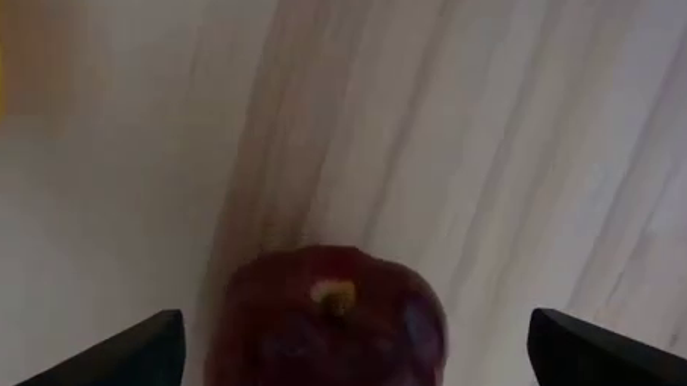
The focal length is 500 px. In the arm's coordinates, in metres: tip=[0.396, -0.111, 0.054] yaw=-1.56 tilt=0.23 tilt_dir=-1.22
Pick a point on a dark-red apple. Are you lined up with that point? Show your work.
Dark-red apple: pixel (326, 371)
Going straight down, the gripper lands at: (345, 302)
Offset right in the picture: about -0.007 m
Offset up in the picture: about -0.014 m
Picture right, in the arm's axes = (cos(yaw), sin(yaw)) = (cos(-1.56), sin(-1.56)) = (0.011, -1.000)
Picture up, in the arm's axes = (-sin(yaw), cos(yaw)) = (1.000, 0.011)
Move = offset right * picture right + offset up * picture up = -0.007 * (0.011, -1.000) + (-0.014) * (1.000, 0.011) = (-0.014, 0.007) m
New position = tip + move = (0.396, -0.111) + (-0.014, 0.007) = (0.382, -0.104) m
Distance to move = sqrt((-0.014)^2 + 0.007^2) = 0.016 m
Lined up (within 0.02 m)? 0.016 < 0.02, so yes
